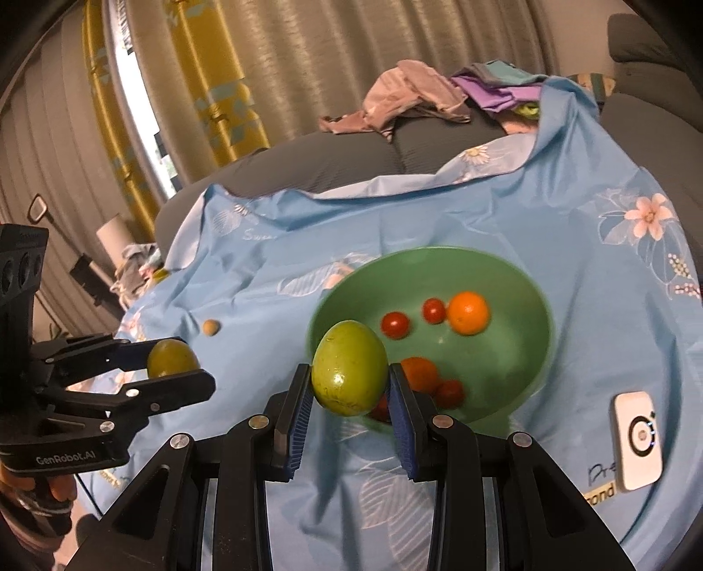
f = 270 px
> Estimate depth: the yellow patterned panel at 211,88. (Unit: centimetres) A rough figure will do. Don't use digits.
Seventy centimetres.
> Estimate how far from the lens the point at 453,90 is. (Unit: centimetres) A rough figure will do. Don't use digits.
Forty-one centimetres.
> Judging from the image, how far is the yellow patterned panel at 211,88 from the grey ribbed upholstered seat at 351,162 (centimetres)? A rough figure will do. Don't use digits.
Seventy-five centimetres.
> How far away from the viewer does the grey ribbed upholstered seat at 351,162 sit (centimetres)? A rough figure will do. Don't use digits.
Fifty-seven centimetres.
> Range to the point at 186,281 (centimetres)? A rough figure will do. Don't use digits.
Fifty-six centimetres.
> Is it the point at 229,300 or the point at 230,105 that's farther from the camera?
The point at 230,105.
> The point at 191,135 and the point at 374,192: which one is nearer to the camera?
The point at 374,192.
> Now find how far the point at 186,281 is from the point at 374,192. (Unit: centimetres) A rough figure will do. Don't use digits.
Forty-nine centimetres.
